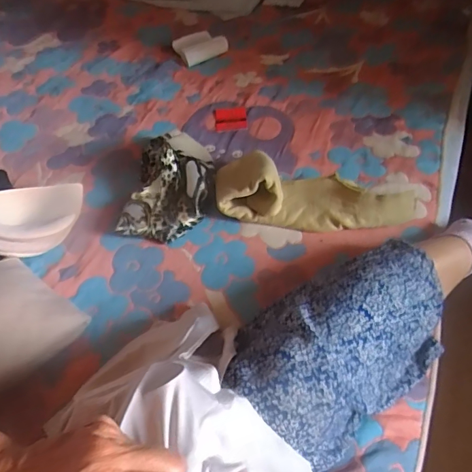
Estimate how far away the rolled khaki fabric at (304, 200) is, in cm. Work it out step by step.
Opposite edges: (219, 170), (413, 219)
Real span ≈ 29.6 cm
Span in the image = √((413 - 219)² + (219 - 170)²) = 200 px
Focal length ≈ 430 px
Depth = focal length × real span / span in the image = 430 × 29.6 / 200 = 63.6 cm
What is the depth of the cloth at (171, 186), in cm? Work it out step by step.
Opposite edges: (189, 135), (153, 240)
Real span ≈ 17.6 cm
Span in the image = √((189 - 153)² + (240 - 135)²) = 111 px
Depth = focal length × real span / span in the image = 430 × 17.6 / 111 = 68.2 cm
